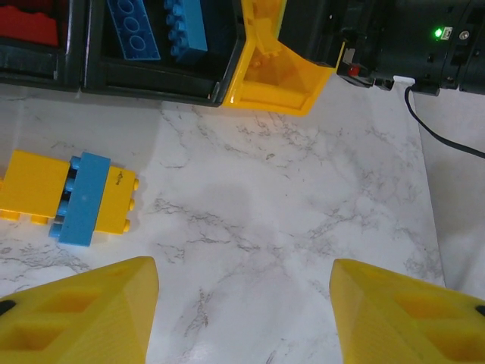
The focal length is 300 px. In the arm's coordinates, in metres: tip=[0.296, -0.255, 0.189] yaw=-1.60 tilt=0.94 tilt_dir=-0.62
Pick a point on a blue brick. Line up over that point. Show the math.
Blue brick: pixel (82, 199)
Where the gripper would land: (109, 254)
Error right in the picture ~ -0.029 m
Error up in the picture ~ 0.038 m
Picture right, in the arm's axes = (cos(yaw), sin(yaw)) = (cos(-1.60), sin(-1.60)) = (-0.029, -1.000)
Picture up, in the arm's axes = (-sin(yaw), cos(yaw)) = (1.000, -0.029)
Move = error right * picture right + error up * picture up = -0.029 * (-0.029, -1.000) + 0.038 * (1.000, -0.029) = (0.039, 0.028) m
Target = tip + move = (0.296, -0.255) + (0.039, 0.028) = (0.335, -0.227) m
Length of the move = sqrt(0.039**2 + 0.028**2) = 0.048 m
Lined up before the move (within 0.02 m)? 0.048 >= 0.02, so no
